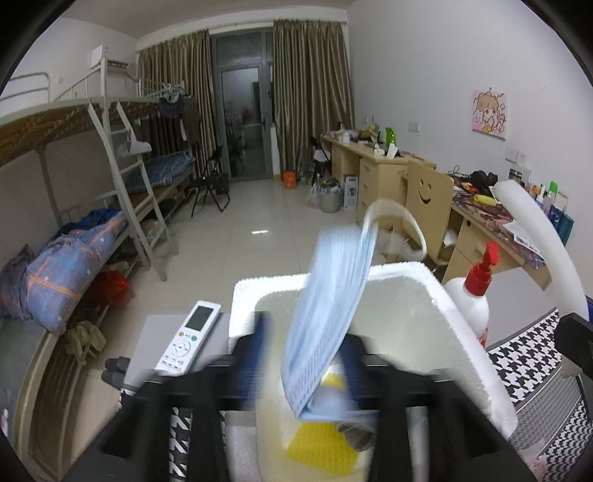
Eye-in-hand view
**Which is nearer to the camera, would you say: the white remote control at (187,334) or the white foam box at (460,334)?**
the white foam box

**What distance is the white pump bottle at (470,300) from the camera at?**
177 millimetres

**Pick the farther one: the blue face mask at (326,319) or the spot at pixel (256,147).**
the spot at pixel (256,147)

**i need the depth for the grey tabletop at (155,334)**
317 millimetres

